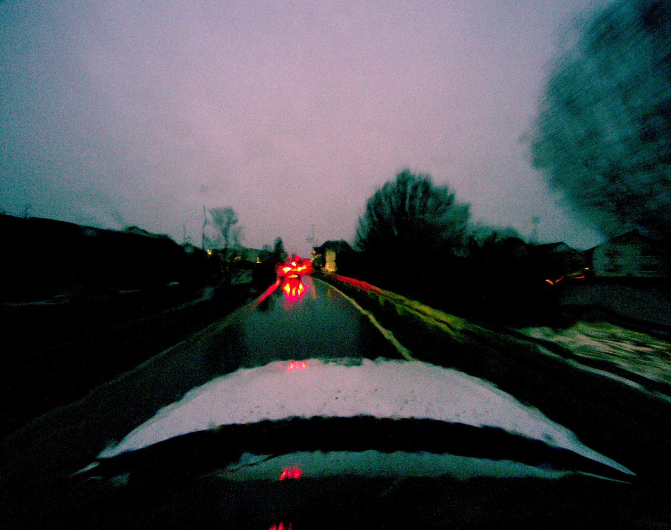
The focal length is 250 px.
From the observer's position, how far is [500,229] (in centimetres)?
2070

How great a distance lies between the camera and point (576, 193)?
3.72 metres

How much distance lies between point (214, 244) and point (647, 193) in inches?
413

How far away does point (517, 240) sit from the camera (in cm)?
1974

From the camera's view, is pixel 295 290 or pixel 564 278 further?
pixel 295 290

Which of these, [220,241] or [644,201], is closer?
[644,201]

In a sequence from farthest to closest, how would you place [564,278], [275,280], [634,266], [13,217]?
[275,280], [564,278], [13,217], [634,266]

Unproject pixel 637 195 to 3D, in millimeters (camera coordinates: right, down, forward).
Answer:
(4064, -921, 3435)

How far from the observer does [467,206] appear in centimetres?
1303

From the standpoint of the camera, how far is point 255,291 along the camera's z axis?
13.0 m

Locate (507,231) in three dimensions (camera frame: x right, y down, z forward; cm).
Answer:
(1389, -265, 2090)

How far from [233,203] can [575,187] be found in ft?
32.2

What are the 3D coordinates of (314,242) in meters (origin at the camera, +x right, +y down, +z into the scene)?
(-4.33, -3.56, 42.44)

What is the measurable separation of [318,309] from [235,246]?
33.1m

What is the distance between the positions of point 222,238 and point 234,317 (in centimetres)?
370

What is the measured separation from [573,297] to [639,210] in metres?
16.8

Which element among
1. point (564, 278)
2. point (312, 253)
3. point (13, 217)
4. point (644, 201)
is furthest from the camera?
point (312, 253)

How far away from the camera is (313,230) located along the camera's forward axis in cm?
4218

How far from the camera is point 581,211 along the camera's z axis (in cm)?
397

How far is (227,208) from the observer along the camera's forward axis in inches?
386

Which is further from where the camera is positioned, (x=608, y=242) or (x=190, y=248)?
(x=190, y=248)

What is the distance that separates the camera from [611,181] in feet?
13.9

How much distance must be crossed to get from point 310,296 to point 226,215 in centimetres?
3316
